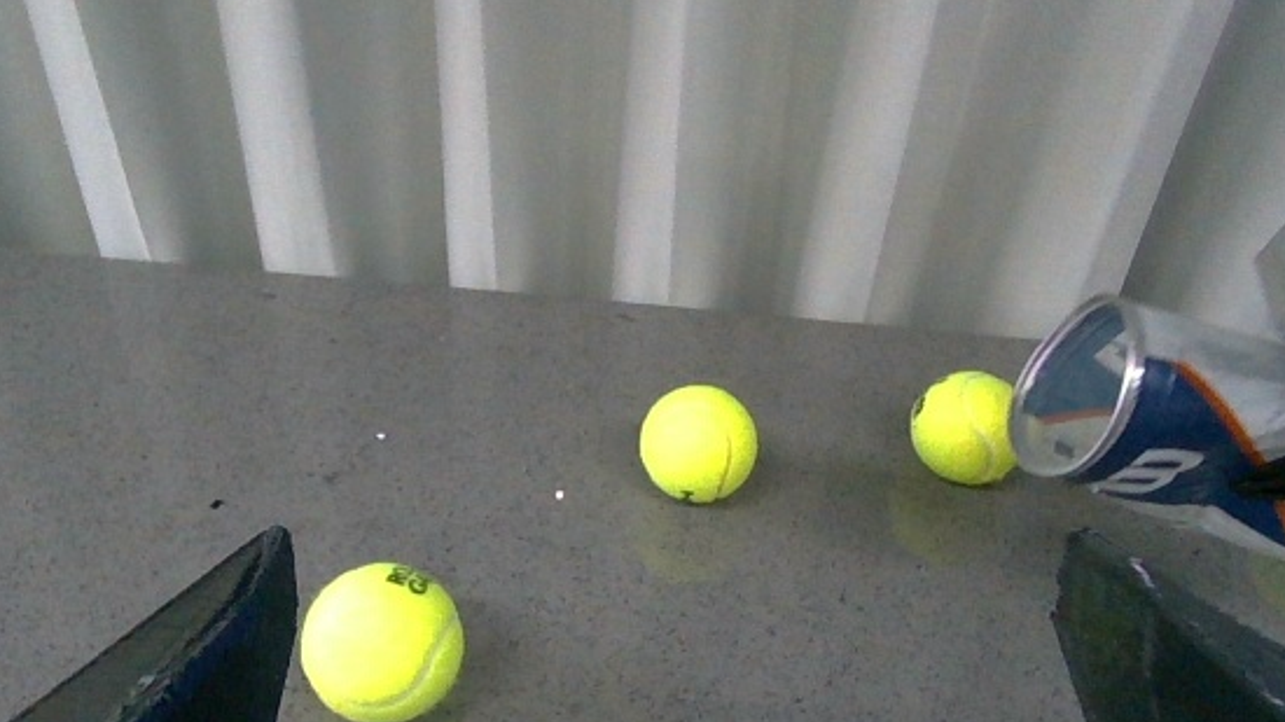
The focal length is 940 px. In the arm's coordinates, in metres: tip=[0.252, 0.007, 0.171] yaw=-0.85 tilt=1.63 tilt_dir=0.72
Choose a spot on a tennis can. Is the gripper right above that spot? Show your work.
Tennis can: at (1169, 442)
Spot straight below the gripper: below the picture
Offset right in the picture ≈ 0.203 m
Offset up in the picture ≈ 0.200 m
Picture right, in the arm's axes = (cos(yaw), sin(yaw)) = (cos(-0.85), sin(-0.85)) = (0.660, -0.751)
Picture up, in the arm's axes = (-sin(yaw), cos(yaw)) = (0.751, 0.660)
Move = offset right · picture right + offset up · picture up = 0.203 · (0.660, -0.751) + 0.200 · (0.751, 0.660) = (0.284, -0.020) m
New position = tip + move = (0.252, 0.007) + (0.284, -0.020) = (0.536, -0.013) m
Length of the move = √(0.284² + (-0.020)²) = 0.285 m
Lined up (within 0.02 m)? 0.285 ≥ 0.02, so no
